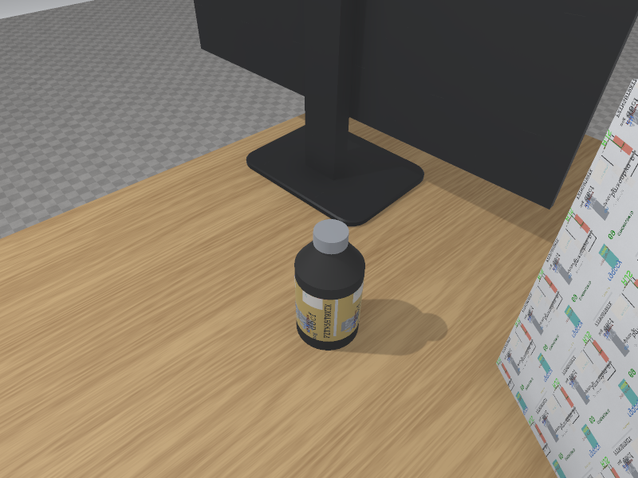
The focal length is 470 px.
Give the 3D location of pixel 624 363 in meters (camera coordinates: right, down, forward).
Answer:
(0.188, 0.077, 0.291)

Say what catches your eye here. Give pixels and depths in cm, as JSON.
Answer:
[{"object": "bottle", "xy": [328, 287], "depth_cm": 39.9}, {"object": "monitor", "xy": [423, 88], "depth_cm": 50.7}]

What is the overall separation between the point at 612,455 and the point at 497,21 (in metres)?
0.353

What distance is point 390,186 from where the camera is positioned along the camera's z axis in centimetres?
64.0

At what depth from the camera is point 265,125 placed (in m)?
2.503

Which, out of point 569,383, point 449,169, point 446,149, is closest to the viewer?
point 569,383

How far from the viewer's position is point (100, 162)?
223.3 cm

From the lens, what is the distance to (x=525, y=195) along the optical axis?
484 millimetres

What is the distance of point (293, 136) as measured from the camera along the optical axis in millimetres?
733

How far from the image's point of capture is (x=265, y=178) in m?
0.665

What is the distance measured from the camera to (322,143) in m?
0.626

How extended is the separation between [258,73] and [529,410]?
1.815ft

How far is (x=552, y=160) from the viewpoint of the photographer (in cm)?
44.5

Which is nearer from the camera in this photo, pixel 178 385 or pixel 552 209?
pixel 178 385

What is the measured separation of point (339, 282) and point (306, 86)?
302mm

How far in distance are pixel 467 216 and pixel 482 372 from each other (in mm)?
231

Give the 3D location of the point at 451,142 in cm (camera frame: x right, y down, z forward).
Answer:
(14.4, -10.5, 51.4)

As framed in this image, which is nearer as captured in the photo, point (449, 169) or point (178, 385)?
point (178, 385)
